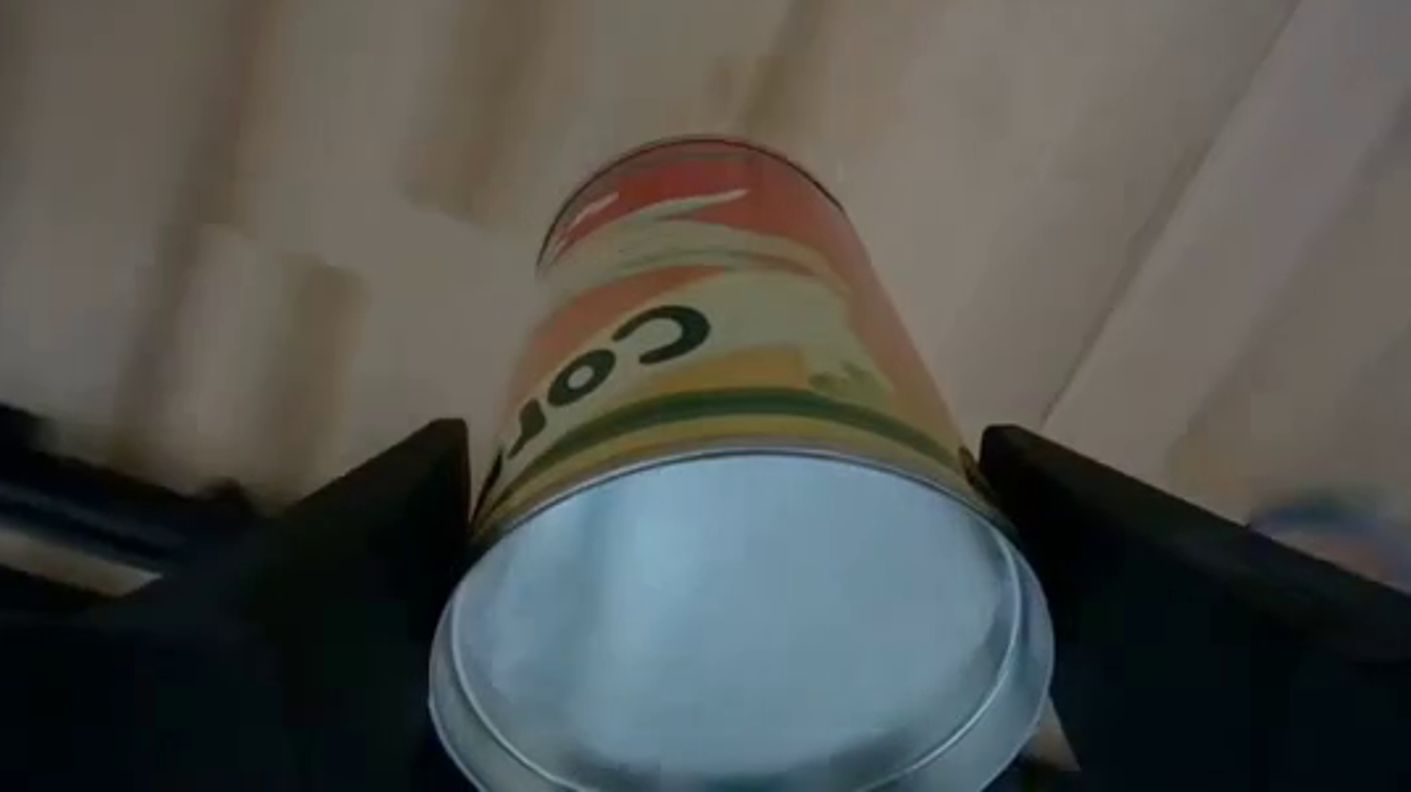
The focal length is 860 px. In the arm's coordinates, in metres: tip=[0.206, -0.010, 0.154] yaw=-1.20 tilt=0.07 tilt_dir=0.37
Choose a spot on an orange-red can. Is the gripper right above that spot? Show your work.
Orange-red can: pixel (714, 346)
Spot straight below the gripper: (744, 475)
Error right in the image ≈ -0.004 m
Error up in the image ≈ 0.021 m
Image right, in the arm's axes = (cos(yaw), sin(yaw)) = (cos(-1.20), sin(-1.20)) = (0.362, -0.932)
Image up, in the arm's axes = (-sin(yaw), cos(yaw)) = (0.932, 0.362)
Move = error right · image right + error up · image up = -0.004 · (0.362, -0.932) + 0.021 · (0.932, 0.362) = (0.018, 0.011) m
New position = tip + move = (0.206, -0.010) + (0.018, 0.011) = (0.224, 0.001) m
Length of the move = √(0.018² + 0.011²) = 0.021 m
Lined up (within 0.02 m)? 0.021 ≥ 0.02, so no
